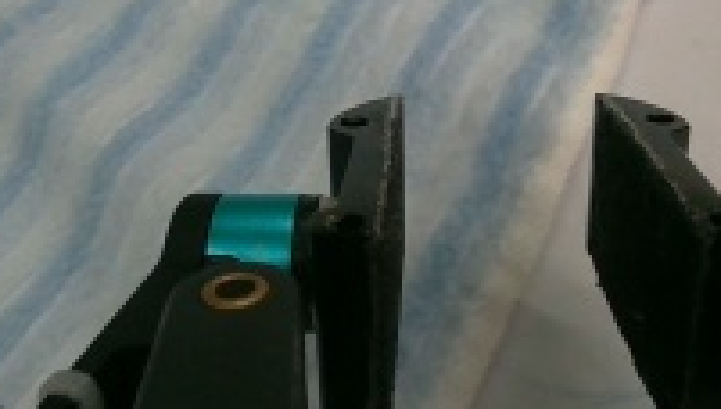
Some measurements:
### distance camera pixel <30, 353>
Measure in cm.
I'd say 13 centimetres.

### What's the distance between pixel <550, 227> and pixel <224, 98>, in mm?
About 62 millimetres.

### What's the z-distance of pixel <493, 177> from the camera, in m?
Pixel <493, 177> sits about 0.13 metres away.

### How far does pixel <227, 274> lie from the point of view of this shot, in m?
I'd estimate 0.07 metres.

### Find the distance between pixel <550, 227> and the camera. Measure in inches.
5 inches.

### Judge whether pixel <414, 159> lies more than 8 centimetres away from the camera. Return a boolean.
true

